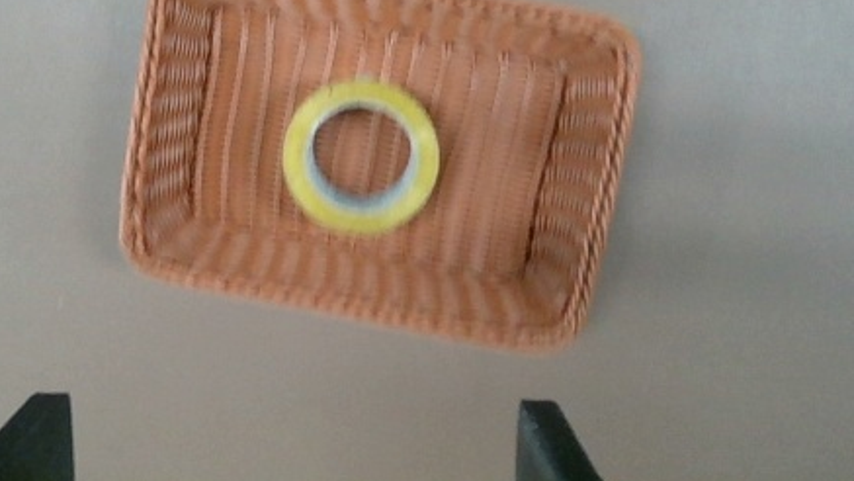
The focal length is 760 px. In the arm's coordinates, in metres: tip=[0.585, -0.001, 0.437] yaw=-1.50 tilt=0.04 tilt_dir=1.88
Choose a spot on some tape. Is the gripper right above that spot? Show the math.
Tape: pixel (335, 210)
Spot straight below the gripper: (352, 180)
Gap right in the picture ~ -0.013 m
Gap up in the picture ~ -0.019 m
Picture right, in the arm's axes = (cos(yaw), sin(yaw)) = (cos(-1.50), sin(-1.50)) = (0.071, -0.997)
Picture up, in the arm's axes = (-sin(yaw), cos(yaw)) = (0.997, 0.071)
Move = gap right * picture right + gap up * picture up = -0.013 * (0.071, -0.997) + (-0.019) * (0.997, 0.071) = (-0.020, 0.012) m
New position = tip + move = (0.585, -0.001) + (-0.020, 0.012) = (0.565, 0.011) m
Distance to move = sqrt((-0.020)**2 + 0.012**2) = 0.023 m
Lined up (within 0.02 m)? 0.023 >= 0.02, so no
